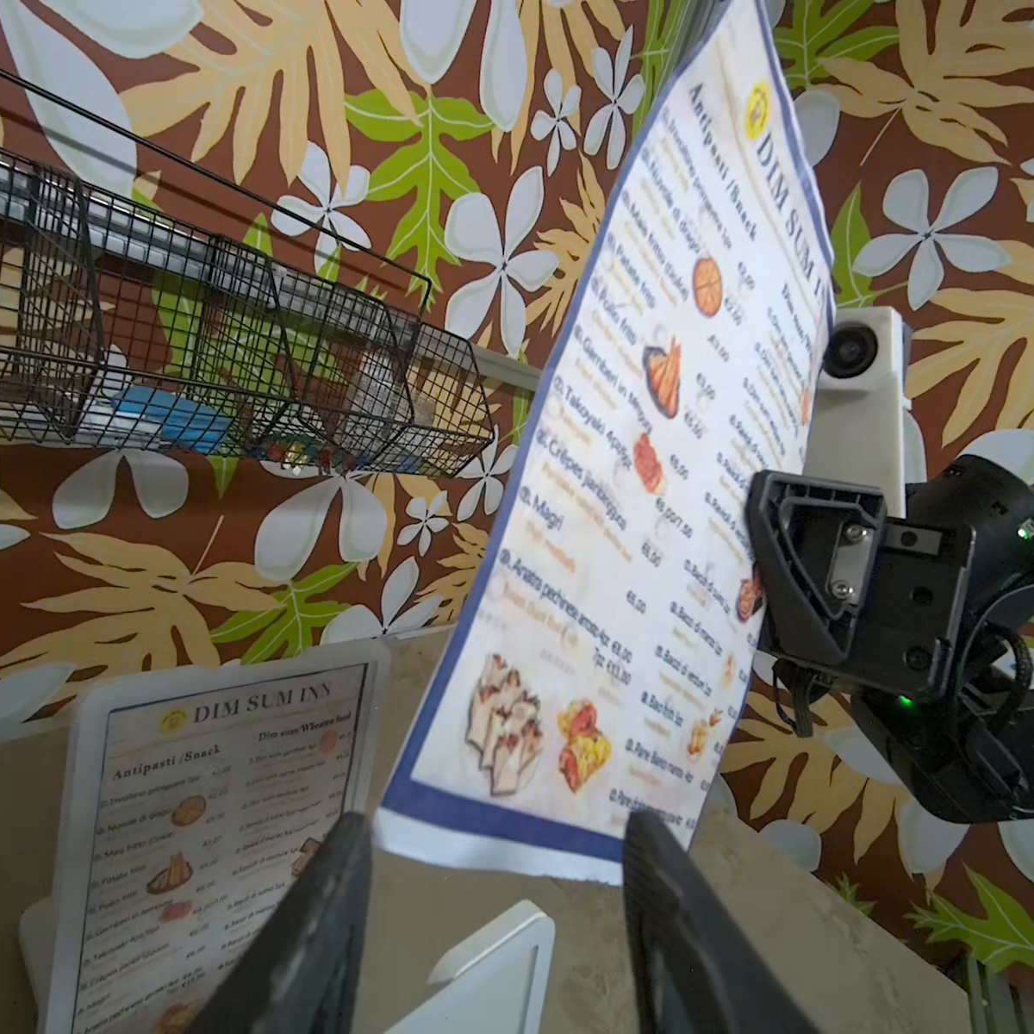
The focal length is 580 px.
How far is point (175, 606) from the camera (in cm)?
58.0
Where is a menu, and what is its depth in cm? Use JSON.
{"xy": [217, 766], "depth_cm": 30.1}
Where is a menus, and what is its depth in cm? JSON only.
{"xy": [585, 698], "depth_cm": 13.6}
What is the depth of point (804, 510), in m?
0.20
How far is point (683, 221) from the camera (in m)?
0.14
